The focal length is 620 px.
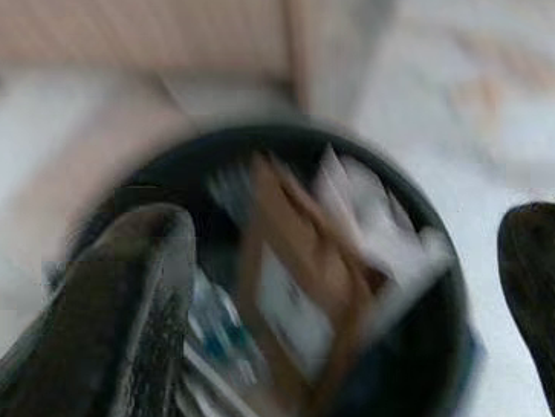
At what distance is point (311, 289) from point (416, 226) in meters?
0.099

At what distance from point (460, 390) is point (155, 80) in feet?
1.864

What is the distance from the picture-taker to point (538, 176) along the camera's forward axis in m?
0.726

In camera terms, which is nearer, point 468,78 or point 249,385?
point 249,385

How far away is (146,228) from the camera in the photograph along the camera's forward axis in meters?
0.083

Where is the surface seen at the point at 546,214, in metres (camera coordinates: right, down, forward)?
(0.039, 0.001, 0.092)

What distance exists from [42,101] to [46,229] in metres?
0.179

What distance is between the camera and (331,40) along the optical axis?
2.630 feet

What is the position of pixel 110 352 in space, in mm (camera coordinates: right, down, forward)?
(-16, 14, 61)

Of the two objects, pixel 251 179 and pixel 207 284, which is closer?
pixel 251 179

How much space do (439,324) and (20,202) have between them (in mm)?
556

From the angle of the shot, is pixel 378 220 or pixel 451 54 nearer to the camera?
pixel 378 220

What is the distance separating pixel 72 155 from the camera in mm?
786

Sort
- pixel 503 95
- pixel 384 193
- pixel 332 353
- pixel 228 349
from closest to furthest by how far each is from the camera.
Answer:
pixel 384 193 < pixel 332 353 < pixel 228 349 < pixel 503 95

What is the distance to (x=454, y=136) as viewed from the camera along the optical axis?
2.461ft

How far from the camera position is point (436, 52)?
2.585ft

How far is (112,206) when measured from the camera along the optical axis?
1.515 feet

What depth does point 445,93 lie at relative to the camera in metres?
0.769

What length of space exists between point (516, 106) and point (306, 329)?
42.5 cm

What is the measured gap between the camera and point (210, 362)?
59.6cm

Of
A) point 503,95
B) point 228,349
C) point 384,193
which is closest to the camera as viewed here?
point 384,193

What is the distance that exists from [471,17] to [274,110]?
0.938 feet

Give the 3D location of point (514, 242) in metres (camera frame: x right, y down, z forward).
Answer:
(0.036, 0.005, 0.096)
